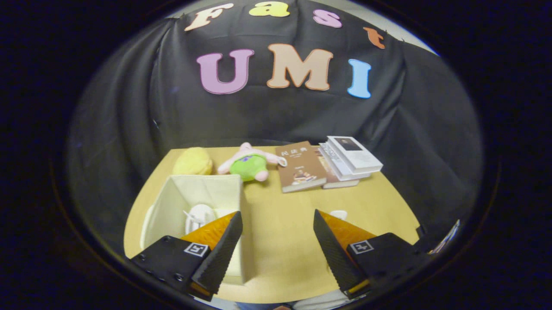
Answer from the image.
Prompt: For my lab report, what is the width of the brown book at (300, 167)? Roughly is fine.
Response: 17 cm.

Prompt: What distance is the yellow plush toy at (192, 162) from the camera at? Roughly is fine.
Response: 47 cm.

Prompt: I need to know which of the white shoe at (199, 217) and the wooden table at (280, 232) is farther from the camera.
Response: The wooden table.

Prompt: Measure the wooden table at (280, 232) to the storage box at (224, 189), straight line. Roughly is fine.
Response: 21 cm.

